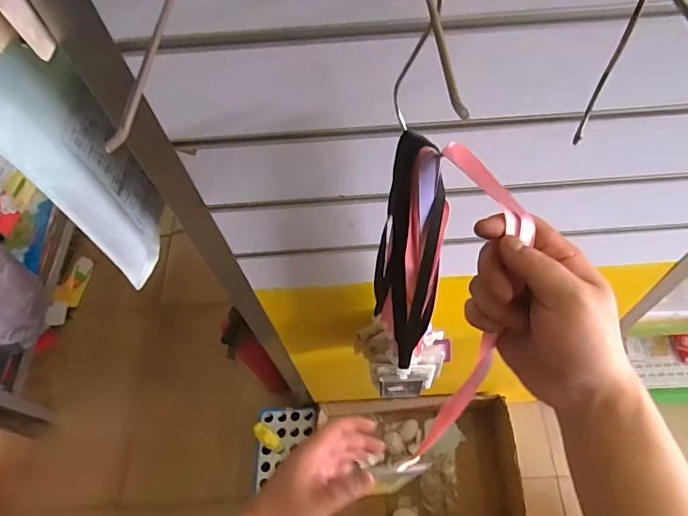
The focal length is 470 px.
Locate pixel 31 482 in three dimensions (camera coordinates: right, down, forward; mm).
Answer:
(-909, 654, 1439)

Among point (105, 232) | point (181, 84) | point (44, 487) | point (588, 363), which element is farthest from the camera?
point (44, 487)

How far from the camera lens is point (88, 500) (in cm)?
153.3

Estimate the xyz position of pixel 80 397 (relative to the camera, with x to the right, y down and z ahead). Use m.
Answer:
(-0.842, 0.446, 1.572)

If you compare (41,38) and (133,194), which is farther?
(133,194)

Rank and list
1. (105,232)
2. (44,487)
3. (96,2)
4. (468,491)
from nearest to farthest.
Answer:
1. (96,2)
2. (105,232)
3. (468,491)
4. (44,487)

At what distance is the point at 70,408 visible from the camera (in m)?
1.563

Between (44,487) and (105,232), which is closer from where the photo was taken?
(105,232)

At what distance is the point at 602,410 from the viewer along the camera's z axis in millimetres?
273

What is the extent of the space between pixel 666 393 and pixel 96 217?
4.847 feet

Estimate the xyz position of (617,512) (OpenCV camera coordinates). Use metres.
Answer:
(0.166, 0.155, 0.278)

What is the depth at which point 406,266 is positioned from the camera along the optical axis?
0.466 m

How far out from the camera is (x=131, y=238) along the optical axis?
59.0 centimetres

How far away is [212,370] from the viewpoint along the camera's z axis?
1.580 m

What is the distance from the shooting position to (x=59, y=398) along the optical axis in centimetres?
158.5

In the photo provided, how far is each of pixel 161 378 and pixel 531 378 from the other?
4.929 ft

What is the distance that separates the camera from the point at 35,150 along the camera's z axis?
1.444ft

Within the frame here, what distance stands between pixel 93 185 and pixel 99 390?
4.225ft

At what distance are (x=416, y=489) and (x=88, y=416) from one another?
104.5 cm

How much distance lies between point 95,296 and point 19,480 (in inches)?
22.95

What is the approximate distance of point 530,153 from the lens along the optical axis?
0.695 m

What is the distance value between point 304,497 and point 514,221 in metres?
0.301

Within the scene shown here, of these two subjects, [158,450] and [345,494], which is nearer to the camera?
[345,494]
